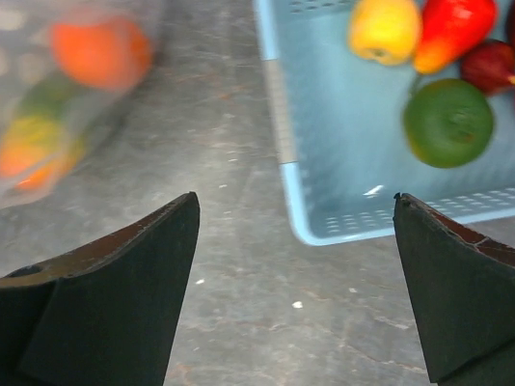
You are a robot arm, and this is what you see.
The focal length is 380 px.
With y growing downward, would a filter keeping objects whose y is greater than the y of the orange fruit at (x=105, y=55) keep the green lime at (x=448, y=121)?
Yes.
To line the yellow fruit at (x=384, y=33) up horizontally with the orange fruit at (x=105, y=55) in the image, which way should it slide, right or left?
Left.
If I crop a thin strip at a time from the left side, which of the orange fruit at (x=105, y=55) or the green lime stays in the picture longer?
The green lime.
